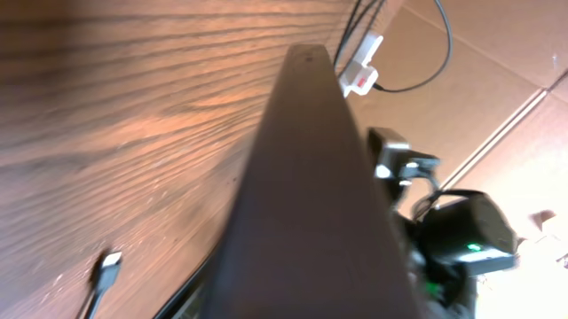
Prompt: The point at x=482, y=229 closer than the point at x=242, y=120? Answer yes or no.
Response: No

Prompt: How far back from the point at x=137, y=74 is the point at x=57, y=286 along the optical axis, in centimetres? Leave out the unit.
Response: 3.6

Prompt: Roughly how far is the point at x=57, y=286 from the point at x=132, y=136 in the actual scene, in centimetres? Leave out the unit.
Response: 8.5

